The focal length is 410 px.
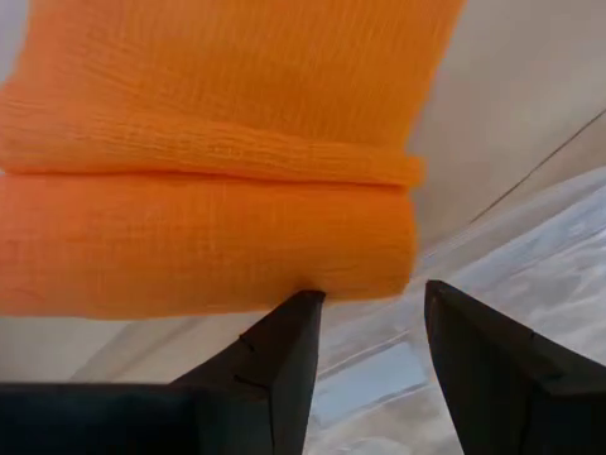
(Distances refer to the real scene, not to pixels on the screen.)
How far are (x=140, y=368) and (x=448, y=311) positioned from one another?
0.116 m

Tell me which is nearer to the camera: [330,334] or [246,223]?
[246,223]

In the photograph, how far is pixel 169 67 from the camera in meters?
0.103

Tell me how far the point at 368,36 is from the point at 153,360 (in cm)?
12.8

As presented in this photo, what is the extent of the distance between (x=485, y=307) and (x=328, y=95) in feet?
0.222

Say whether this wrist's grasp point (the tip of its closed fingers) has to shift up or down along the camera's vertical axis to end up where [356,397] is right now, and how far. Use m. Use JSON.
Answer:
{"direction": "down", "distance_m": 0.047}

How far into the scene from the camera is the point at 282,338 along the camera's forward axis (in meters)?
0.074

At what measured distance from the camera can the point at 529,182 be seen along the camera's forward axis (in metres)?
0.130

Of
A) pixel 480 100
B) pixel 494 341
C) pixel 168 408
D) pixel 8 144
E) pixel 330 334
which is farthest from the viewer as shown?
pixel 330 334

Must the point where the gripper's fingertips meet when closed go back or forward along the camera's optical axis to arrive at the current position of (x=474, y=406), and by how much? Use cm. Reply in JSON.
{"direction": "back", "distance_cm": 3.3}

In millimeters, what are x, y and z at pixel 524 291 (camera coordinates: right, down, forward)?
(82, 24, 146)

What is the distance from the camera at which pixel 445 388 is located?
89 millimetres

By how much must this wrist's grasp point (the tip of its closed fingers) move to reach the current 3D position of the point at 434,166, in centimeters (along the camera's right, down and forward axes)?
(2.4, -3.9, 1.9)

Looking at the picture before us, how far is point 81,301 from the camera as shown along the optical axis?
0.103 metres

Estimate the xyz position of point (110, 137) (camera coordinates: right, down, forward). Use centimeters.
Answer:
(-4.4, -2.1, 9.8)

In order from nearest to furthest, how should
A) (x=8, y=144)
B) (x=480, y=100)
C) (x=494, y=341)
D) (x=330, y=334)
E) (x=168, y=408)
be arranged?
(x=168, y=408)
(x=494, y=341)
(x=8, y=144)
(x=480, y=100)
(x=330, y=334)

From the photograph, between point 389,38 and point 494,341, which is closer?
point 494,341

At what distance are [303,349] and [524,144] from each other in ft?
0.319

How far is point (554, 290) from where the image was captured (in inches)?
5.76

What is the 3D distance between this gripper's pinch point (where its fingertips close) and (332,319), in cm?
3.9

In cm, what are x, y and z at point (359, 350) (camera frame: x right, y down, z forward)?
(2.1, 4.6, 15.1)

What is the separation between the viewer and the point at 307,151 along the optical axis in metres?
0.108

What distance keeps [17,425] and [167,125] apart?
7.9cm

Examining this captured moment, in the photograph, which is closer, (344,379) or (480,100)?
(480,100)

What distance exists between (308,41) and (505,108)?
6.3 cm

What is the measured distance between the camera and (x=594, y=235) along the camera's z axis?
0.454 feet

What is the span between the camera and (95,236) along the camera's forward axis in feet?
0.317
